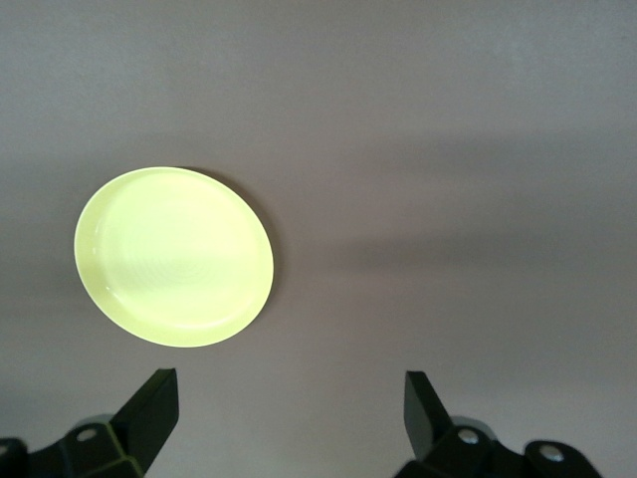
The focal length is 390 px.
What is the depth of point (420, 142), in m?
0.347
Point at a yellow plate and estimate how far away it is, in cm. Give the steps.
Position in the image: (173, 251)
Edges: (76, 256), (272, 256)
Apparent span = 272 - 76 = 196 px
Physical span: about 18.5 cm
Distance from the camera = focal length * physical span / apparent span = 390 * 18.5 / 196 = 36.8 cm
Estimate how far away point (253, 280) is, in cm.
38.0
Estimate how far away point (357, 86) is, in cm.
33.0
